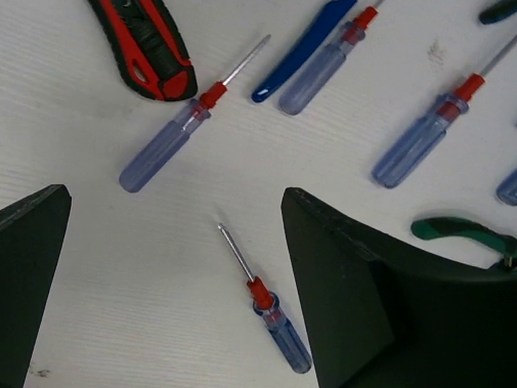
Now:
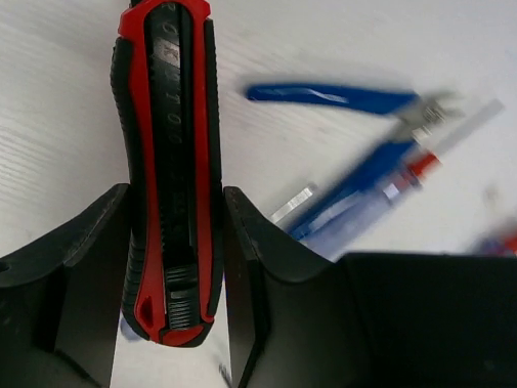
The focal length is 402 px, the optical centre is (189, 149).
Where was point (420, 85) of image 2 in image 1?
out of view
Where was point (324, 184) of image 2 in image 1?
[284, 45]
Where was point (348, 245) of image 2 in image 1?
[317, 105]
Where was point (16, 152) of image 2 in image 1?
[19, 26]
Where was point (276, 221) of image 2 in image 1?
[249, 82]
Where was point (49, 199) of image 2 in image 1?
[51, 69]
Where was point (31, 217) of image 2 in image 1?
[37, 87]
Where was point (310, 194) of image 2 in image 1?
[274, 55]
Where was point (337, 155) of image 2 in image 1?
[290, 16]
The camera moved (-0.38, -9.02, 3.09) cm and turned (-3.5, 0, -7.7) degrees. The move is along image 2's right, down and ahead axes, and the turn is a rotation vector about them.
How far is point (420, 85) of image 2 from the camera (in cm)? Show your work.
Match in image 1: out of view, so can't triangulate
Depth: about 20.5 cm
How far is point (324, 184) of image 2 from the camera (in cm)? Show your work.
Match in image 1: (284, 45)
Lens distortion: small
With the camera's turn undone = (284, 45) rotated by (3.5, 0, 7.7) degrees = (301, 32)
Parallax in y = 32 - 184 = -152 px
Pixels from centre = 32 - 149 = -117 px
Depth = (focal length * move down - pixels from centre * move ahead) / parallax = (402 * (-9.02) - (-117) * 3.09) / (-152) = (-3626.04 - (-361.53)) / (-152) = -3264.51 / (-152) = 21.5 cm
